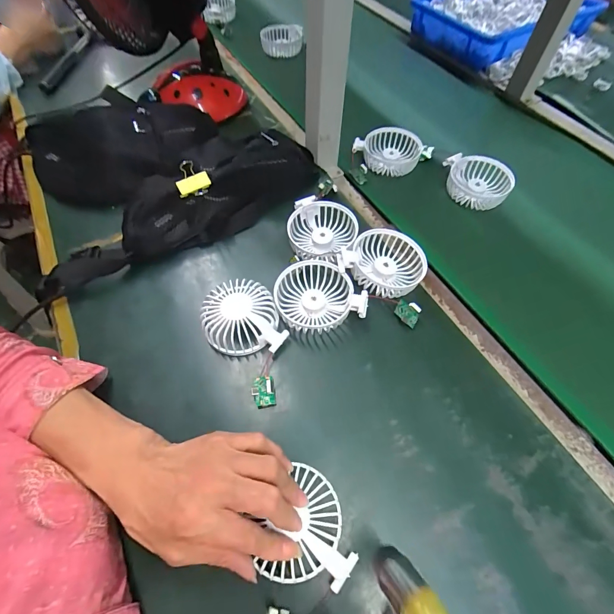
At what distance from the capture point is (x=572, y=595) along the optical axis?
27.5 centimetres

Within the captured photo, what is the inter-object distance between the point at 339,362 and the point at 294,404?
0.067 m

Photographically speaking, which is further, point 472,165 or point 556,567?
point 472,165

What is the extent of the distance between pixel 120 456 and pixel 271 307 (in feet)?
0.639

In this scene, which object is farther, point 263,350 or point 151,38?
point 151,38

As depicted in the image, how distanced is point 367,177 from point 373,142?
0.074 meters

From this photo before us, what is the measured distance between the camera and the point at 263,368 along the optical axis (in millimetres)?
382

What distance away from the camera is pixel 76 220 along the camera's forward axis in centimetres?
52.8

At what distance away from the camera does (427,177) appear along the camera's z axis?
0.556 metres

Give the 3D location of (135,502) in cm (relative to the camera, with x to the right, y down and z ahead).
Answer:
(-12.4, 14.1, 24.8)

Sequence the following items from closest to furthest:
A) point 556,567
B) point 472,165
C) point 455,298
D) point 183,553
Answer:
point 183,553
point 556,567
point 455,298
point 472,165

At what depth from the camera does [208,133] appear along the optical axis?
1.738 ft

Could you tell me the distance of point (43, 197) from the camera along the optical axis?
1.725 feet

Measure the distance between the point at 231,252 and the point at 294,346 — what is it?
0.551 feet

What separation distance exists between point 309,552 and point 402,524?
0.291 feet

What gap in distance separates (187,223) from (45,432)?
0.287 metres

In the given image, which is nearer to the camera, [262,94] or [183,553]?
[183,553]

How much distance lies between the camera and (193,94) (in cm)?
58.6

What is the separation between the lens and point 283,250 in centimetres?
47.7

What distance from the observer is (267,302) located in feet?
1.253

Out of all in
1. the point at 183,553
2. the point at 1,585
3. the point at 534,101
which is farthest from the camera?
the point at 534,101

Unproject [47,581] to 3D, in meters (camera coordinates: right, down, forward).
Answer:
(-0.154, 0.163, 0.204)

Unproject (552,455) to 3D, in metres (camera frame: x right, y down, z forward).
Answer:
(0.232, 0.140, 0.323)
